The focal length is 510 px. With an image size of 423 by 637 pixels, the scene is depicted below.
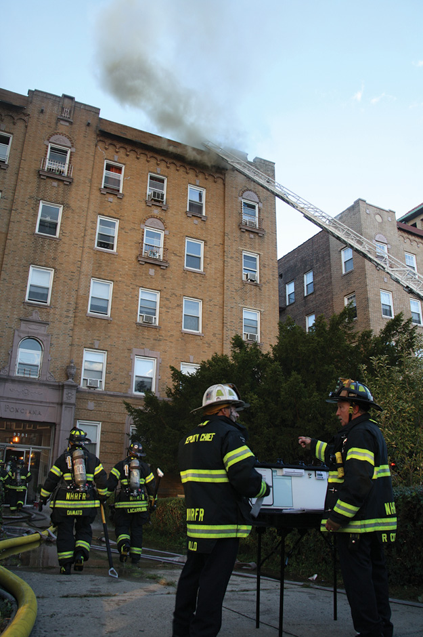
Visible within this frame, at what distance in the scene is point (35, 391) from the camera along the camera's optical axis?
770 inches

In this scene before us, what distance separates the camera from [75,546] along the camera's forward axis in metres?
7.29

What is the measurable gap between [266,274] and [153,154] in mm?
8220

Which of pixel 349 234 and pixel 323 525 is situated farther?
pixel 349 234

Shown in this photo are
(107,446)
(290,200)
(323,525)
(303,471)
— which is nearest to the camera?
(323,525)

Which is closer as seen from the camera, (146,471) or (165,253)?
(146,471)

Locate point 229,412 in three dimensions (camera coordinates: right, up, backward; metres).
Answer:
(0.15, -0.82, -4.47)

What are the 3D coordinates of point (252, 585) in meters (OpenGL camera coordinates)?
(0.54, -3.48, -6.68)

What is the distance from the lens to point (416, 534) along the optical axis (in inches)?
263

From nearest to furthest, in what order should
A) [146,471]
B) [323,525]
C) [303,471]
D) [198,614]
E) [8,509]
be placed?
[198,614], [323,525], [303,471], [146,471], [8,509]

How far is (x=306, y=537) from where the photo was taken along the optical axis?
8.23 metres

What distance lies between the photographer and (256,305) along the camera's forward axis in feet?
83.6

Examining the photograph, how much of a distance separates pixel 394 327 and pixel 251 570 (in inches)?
338

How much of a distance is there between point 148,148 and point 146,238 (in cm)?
492

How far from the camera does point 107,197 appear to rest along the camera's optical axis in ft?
77.5

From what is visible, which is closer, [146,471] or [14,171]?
[146,471]

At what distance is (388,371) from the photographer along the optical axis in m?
12.1

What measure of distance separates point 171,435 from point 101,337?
698 centimetres

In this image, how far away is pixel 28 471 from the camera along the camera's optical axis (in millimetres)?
18844

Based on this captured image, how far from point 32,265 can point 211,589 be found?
1923 centimetres

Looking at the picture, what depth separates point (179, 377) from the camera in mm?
17328

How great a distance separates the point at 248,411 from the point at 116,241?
12.8 meters

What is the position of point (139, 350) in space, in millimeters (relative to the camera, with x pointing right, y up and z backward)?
(-3100, -1376, -21969)
